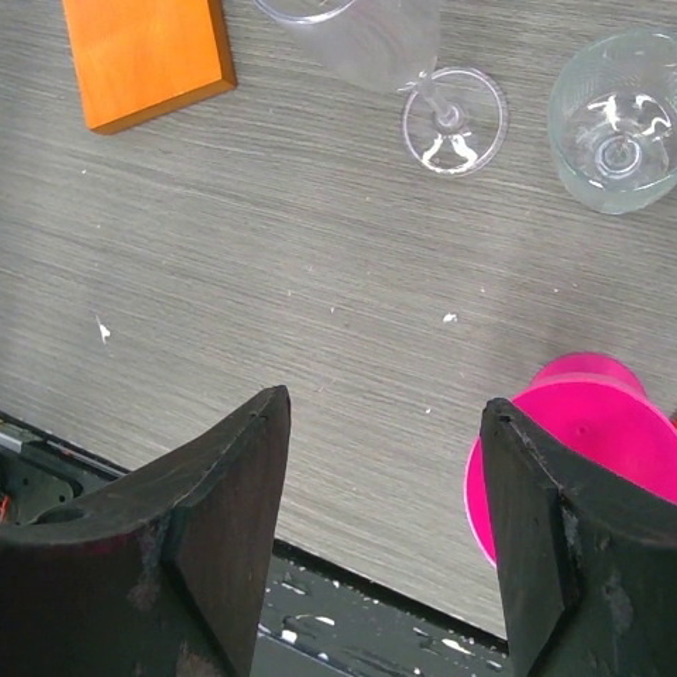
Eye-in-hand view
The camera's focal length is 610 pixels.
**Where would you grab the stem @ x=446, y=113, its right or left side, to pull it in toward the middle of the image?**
left

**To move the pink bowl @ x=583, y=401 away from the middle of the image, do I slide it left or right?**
right

